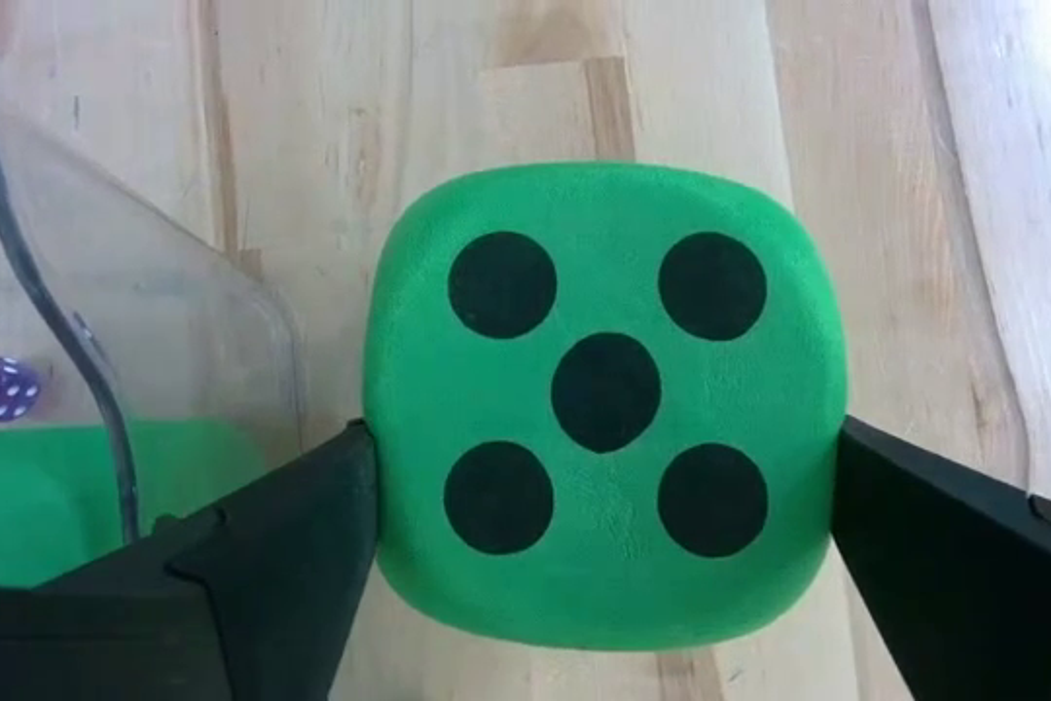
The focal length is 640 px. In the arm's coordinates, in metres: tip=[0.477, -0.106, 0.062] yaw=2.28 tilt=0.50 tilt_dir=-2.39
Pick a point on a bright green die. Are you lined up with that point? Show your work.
Bright green die: pixel (602, 398)
Going straight down, the gripper lands at: (615, 459)
Error right in the image ≈ -0.003 m
Error up in the image ≈ 0.010 m
Image right, in the arm's axes = (cos(yaw), sin(yaw)) = (cos(2.28), sin(2.28)) = (-0.651, 0.759)
Image up, in the arm's axes = (-sin(yaw), cos(yaw)) = (-0.759, -0.651)
Move = error right × image right + error up × image up = -0.003 × (-0.651, 0.759) + 0.010 × (-0.759, -0.651) = (-0.006, -0.009) m
Target = tip + move = (0.477, -0.106) + (-0.006, -0.009) = (0.471, -0.115) m
Length of the move = √((-0.006)² + (-0.009)²) = 0.011 m
Lined up (within 0.02 m)? 0.011 < 0.02, so yes
